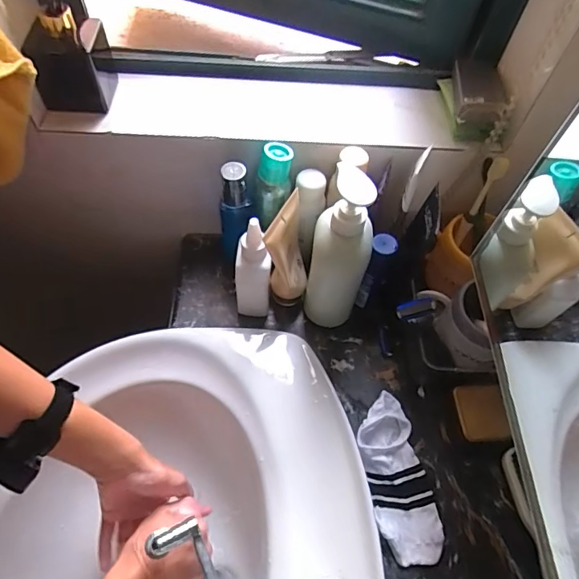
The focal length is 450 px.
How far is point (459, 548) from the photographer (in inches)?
18.39

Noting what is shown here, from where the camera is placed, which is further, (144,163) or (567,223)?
(144,163)

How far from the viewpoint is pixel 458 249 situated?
1.864 feet

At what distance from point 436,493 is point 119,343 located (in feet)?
1.30

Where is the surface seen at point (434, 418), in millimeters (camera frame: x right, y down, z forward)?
(171, 152, 536)

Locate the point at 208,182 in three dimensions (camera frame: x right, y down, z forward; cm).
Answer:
(-10.3, -13.6, 57.7)

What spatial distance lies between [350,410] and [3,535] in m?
0.40

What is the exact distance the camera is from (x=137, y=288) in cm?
69.9

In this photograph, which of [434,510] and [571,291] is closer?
[434,510]

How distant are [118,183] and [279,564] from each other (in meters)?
0.47

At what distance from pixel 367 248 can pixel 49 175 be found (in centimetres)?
38.8

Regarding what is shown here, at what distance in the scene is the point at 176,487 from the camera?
19.54 inches

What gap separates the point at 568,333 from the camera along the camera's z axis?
0.60 m

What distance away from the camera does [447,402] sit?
54.6cm

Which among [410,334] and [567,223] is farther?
[410,334]

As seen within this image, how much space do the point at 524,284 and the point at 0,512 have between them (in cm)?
64.6

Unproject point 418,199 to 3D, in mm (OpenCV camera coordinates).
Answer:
(157, -110, 555)

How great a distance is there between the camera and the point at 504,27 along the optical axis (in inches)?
20.44

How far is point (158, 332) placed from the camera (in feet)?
1.79

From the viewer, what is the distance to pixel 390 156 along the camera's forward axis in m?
0.53

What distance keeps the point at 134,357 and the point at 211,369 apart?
0.298ft
